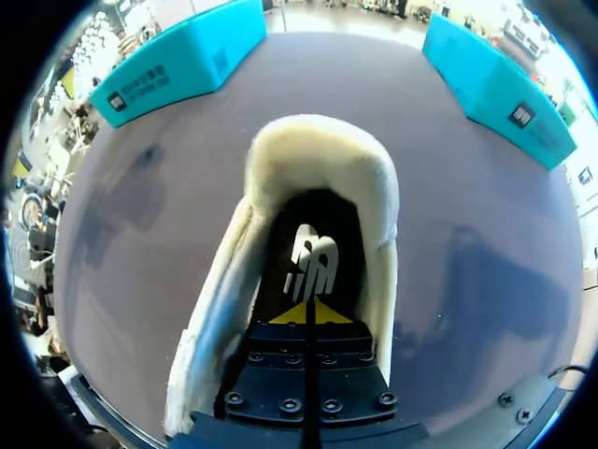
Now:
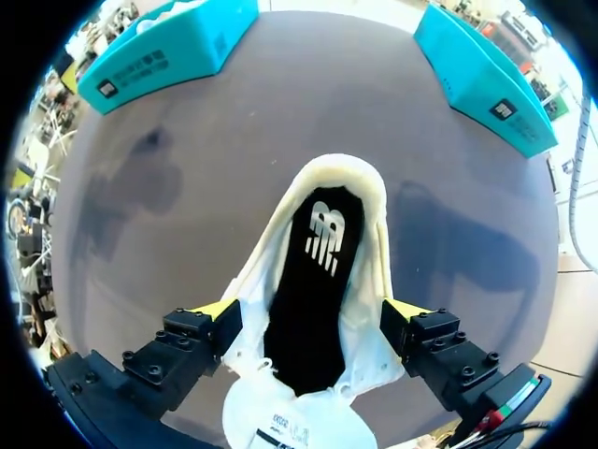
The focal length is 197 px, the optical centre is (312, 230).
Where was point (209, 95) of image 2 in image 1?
[206, 112]
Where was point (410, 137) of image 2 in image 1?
[424, 152]
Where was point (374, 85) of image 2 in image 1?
[380, 97]
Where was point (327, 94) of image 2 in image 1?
[327, 107]
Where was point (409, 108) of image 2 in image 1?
[421, 121]
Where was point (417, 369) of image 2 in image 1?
on the gripper
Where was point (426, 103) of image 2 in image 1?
[440, 115]
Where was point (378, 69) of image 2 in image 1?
[385, 82]
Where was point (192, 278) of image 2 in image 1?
[165, 304]
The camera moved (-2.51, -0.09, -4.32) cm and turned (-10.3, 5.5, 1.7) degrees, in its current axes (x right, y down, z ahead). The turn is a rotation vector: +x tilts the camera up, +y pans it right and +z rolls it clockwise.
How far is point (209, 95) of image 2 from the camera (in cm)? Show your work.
In image 1: (206, 112)
Lens distortion: too large to triangulate
Estimated depth: about 21.0 cm
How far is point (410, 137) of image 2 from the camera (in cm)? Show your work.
In image 1: (424, 152)
Lens distortion: too large to triangulate
Estimated depth: about 22.2 cm
